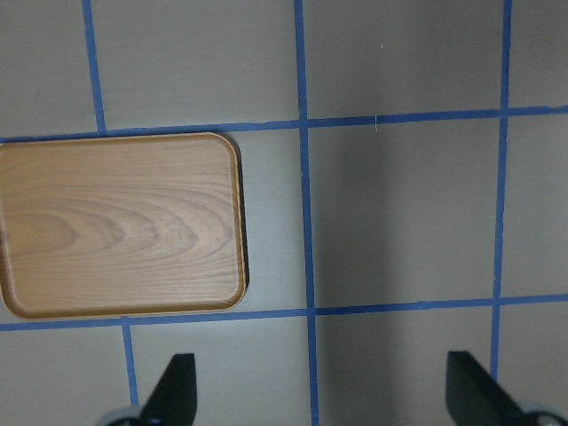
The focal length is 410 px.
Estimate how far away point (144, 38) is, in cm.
47.8
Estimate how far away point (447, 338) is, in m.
0.542
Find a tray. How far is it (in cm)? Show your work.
Pixel: (116, 226)
Opposite edges: (116, 138), (126, 315)
Size in pixels = sqrt((126 - 116)^2 + (315 - 138)^2) = 177 px
True size: about 22.6 cm
Depth = focal length * true size / size in pixels = 410 * 22.6 / 177 = 52.4 cm
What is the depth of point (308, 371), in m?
0.549
